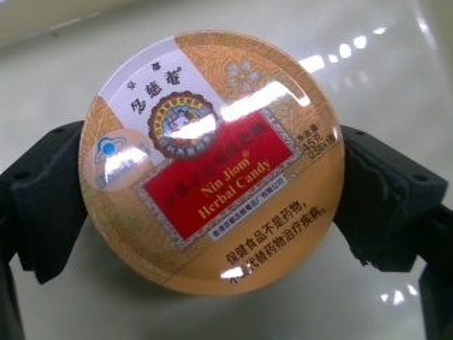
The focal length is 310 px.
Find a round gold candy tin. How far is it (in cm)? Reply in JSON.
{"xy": [211, 150], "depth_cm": 7.1}
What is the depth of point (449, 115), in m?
0.102
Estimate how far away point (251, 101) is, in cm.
7.2
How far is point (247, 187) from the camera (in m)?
0.071
